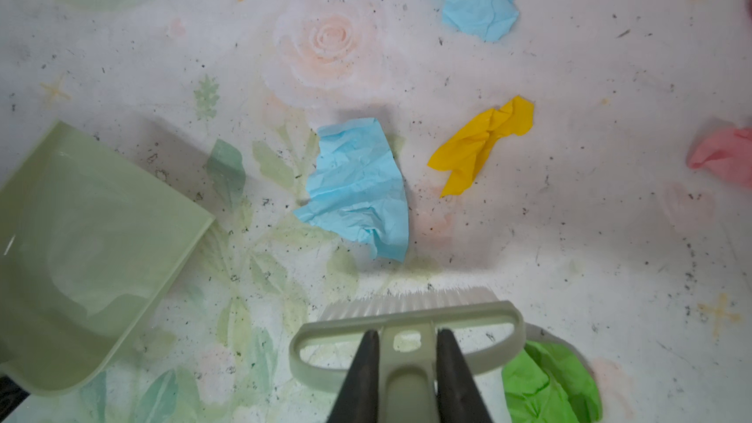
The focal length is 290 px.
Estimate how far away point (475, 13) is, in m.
0.22
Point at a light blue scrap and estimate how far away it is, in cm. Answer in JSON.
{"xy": [355, 187], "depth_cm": 21.2}
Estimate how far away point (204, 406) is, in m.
0.21
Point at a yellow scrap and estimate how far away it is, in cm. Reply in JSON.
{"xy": [483, 145], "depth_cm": 21.3}
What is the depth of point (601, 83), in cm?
21.5
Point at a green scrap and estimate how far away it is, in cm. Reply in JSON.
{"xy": [552, 388], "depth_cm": 17.6}
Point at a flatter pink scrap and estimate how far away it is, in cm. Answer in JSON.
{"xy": [749, 160], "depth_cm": 18.7}
